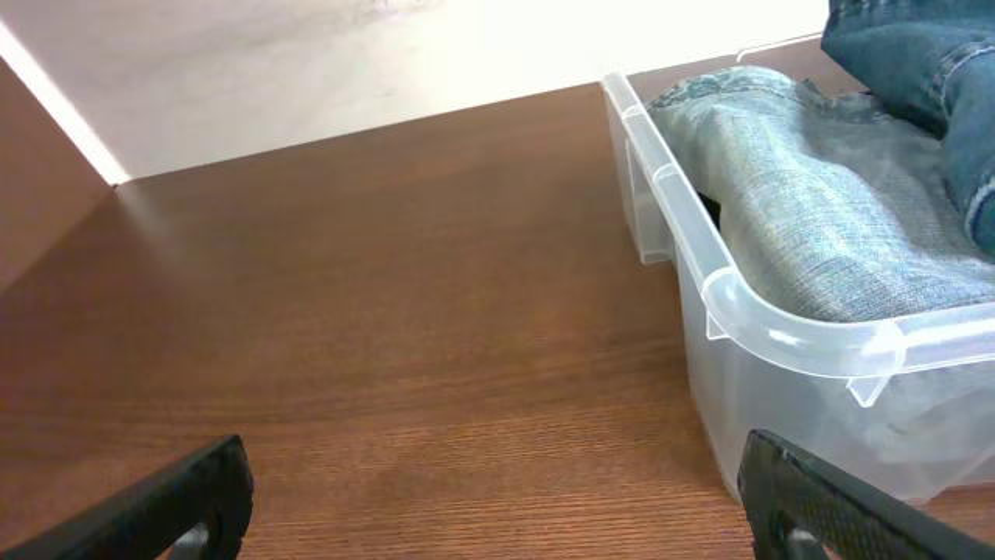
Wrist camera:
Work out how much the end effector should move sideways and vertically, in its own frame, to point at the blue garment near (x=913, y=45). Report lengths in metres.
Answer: 0.179 to the right and 0.069 up
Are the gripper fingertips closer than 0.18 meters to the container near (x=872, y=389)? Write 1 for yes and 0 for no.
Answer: 1
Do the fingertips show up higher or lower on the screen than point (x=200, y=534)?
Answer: higher
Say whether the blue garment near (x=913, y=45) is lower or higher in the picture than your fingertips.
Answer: higher
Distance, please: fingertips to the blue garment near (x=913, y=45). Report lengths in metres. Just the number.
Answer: 0.256
